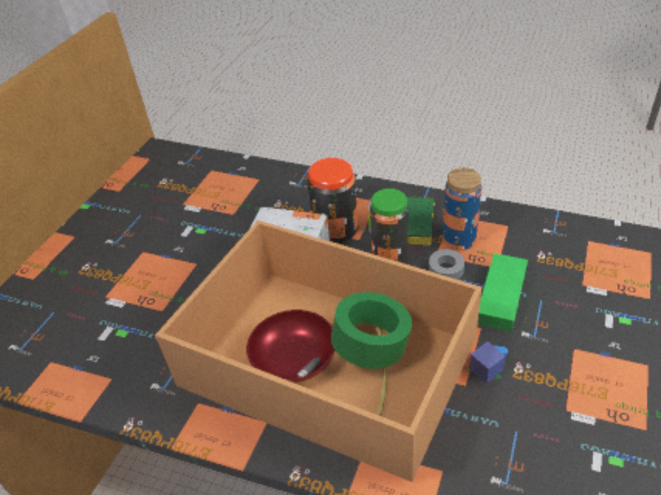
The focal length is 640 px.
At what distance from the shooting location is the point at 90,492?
5.030 feet

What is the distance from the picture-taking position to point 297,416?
2.836 ft

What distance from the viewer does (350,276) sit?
3.384ft

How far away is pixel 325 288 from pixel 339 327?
0.171 m

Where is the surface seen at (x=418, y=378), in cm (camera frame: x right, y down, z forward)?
(13.2, 19.5, 95.1)

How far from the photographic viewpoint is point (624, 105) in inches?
101.09

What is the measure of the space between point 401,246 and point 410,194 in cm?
22.0

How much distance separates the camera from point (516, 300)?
1010 mm

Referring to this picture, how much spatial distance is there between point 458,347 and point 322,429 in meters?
0.215

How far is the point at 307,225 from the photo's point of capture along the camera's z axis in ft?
3.602

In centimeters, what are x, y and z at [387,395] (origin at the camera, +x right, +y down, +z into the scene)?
(8.4, 21.6, 93.4)

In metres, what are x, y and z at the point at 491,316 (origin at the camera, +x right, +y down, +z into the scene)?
(0.253, 0.108, 0.994)

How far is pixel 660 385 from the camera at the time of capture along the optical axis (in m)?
0.906

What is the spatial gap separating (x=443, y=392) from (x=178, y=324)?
382mm

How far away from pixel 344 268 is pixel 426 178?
4.435 ft

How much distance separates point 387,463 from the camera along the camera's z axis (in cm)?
83.3

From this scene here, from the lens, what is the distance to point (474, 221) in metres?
1.099
